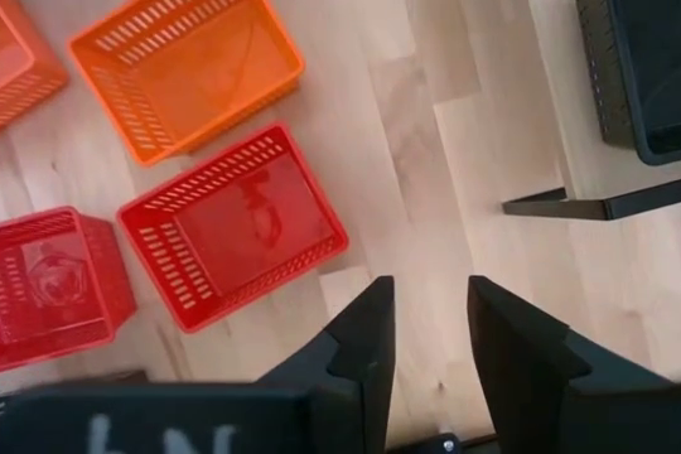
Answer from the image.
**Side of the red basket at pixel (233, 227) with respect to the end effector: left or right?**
Hmm, left.

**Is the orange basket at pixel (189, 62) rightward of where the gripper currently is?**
no

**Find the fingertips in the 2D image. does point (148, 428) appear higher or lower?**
Point (148, 428) is lower in the 2D image.

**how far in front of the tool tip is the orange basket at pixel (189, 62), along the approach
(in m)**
Close to 0.288 m.

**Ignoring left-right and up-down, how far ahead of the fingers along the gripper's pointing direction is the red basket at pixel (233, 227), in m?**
Roughly 0.252 m ahead of the tips.

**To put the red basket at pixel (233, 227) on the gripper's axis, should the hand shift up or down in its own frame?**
It's down.

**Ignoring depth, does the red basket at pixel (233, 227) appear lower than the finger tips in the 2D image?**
No.

